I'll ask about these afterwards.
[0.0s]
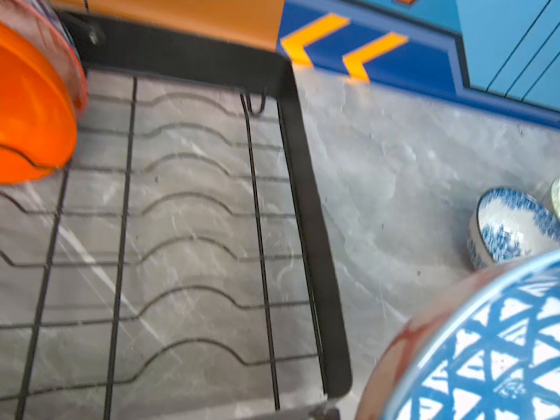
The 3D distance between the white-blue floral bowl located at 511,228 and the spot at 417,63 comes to 26 cm.
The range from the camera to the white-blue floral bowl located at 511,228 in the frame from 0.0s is 36 cm.
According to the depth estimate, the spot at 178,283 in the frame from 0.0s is 29 cm from the camera.
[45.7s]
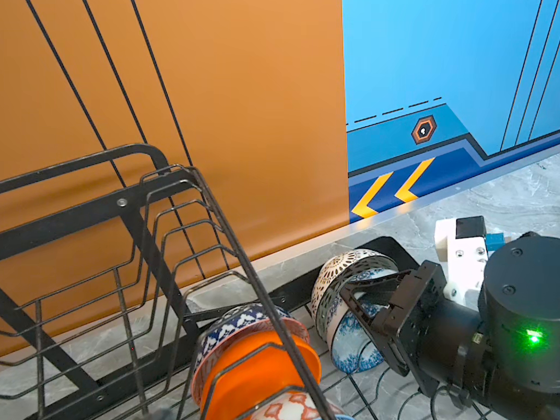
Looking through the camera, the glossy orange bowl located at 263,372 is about 32 cm away.
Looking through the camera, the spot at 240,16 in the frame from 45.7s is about 39 cm away.
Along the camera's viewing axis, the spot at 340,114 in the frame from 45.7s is 48 cm out.
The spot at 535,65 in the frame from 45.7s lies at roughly 54 cm from the camera.
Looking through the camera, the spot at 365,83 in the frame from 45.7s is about 47 cm away.
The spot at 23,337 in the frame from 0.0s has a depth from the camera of 25 cm.
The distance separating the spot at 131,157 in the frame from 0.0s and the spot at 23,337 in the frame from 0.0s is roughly 14 cm.
